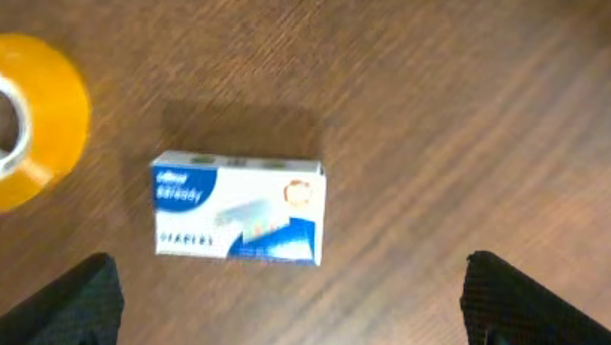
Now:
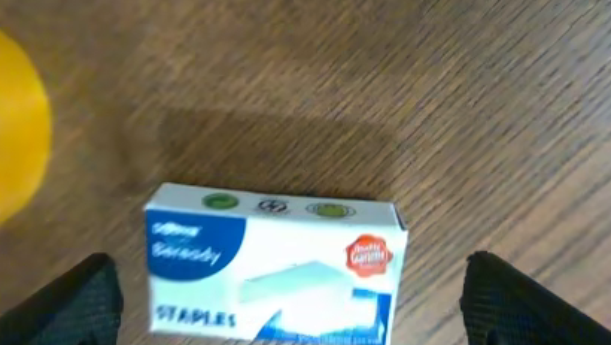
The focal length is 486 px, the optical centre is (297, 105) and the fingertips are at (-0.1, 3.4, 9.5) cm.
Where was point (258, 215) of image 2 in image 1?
[226, 167]
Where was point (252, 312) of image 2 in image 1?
[223, 235]
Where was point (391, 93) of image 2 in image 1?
[317, 86]
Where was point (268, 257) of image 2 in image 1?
[233, 196]
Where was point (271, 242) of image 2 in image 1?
[234, 185]
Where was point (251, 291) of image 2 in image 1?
[222, 219]
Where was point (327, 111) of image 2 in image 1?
[274, 99]
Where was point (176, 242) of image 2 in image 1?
[172, 187]
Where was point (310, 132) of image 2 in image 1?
[263, 114]
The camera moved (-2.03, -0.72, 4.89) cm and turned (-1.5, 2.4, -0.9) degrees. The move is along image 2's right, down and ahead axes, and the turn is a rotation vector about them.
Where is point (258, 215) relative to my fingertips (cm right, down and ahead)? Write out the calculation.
In image 1: (226, 167)
Lens distortion: small
Corrected for the turn = (226, 167) rotated by (1.5, -2.4, 0.9) degrees = (204, 153)
Disparity in y = 153 - 215 = -62 px
Pixels from centre = 153 - 105 = 48 px
Depth = (focal length * move down - pixels from centre * move ahead) / disparity = (486 * (-0.72) - 48 * 4.89) / (-62) = (-349.92 - 234.72) / (-62) = -584.64 / (-62) = 9.4 cm
Right of the camera = (x - centre x) * depth / focal length = (258 - 297) * 9.4 / 486 = -0.8 cm
Down from the camera = (y - centre y) * depth / focal length = (215 - 105) * 9.4 / 486 = 2.1 cm
From the fingertips = (right, down, depth) - fingertips = (-0.8, 2.1, 9.4) - (-0.1, 3.4, 9.5) = (-0.7, -1.3, -0.1) cm
Would the fingertips close on that exact spot? maybe
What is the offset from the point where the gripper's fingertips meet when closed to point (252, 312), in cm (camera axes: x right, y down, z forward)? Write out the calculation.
In image 1: (223, 235)
Lens distortion: small
Corrected for the turn = (223, 235) rotated by (1.5, -2.4, 0.9) degrees = (201, 221)
Disparity in y = 221 - 312 = -91 px
Pixels from centre = 221 - 105 = 116 px
Depth = (focal length * move down - pixels from centre * move ahead) / disparity = (486 * (-0.72) - 116 * 4.89) / (-91) = (-349.92 - 567.24) / (-91) = -917.16 / (-91) = 10.1 cm
Right of the camera = (x - centre x) * depth / focal length = (252 - 297) * 10.1 / 486 = -0.9 cm
Down from the camera = (y - centre y) * depth / focal length = (312 - 105) * 10.1 / 486 = 4.3 cm
From the fingertips = (right, down, depth) - fingertips = (-0.9, 4.3, 10.1) - (-0.1, 3.4, 9.5) = (-0.8, 0.9, 0.6) cm
Would the fingertips close on that exact spot? maybe
